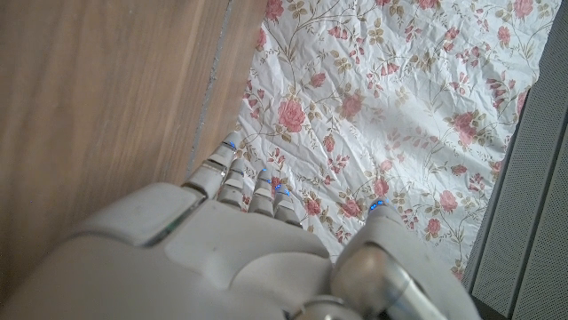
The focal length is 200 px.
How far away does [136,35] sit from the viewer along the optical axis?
0.128 meters

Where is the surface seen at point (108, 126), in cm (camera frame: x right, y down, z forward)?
(-11.2, -2.4, 12.5)

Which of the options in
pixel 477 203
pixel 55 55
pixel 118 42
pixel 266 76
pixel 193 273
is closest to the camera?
pixel 193 273

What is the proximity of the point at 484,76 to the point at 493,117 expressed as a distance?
0.394 ft

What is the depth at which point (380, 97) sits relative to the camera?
0.562 metres

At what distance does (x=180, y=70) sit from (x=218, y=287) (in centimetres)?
20.1

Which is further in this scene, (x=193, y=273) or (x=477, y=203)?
(x=477, y=203)

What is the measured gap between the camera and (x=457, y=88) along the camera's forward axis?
1.883 ft

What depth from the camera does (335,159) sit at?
56.7 cm

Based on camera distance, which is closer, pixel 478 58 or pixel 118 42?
pixel 118 42

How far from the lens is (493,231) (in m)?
1.160

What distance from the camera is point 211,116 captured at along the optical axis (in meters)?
0.320

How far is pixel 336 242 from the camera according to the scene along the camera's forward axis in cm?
59.4

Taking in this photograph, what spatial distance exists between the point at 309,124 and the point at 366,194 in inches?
9.91

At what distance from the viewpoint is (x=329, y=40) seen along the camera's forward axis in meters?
0.535

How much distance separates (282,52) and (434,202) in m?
0.607

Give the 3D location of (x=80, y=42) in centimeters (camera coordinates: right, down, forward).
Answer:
(-10.0, -5.6, 9.6)
